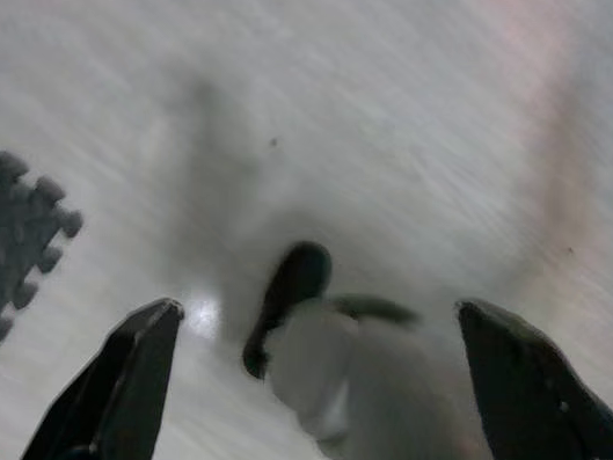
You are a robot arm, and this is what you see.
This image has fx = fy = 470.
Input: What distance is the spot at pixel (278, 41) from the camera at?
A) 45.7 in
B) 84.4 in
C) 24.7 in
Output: C
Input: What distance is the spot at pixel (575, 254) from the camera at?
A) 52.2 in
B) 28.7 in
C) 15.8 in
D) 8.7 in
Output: B
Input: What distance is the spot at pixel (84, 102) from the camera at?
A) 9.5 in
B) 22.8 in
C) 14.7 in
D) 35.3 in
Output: B
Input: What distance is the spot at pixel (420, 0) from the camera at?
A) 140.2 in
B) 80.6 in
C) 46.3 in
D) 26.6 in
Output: D
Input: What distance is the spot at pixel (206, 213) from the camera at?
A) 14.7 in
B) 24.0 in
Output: B
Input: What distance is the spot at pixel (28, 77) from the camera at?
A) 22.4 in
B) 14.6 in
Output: A
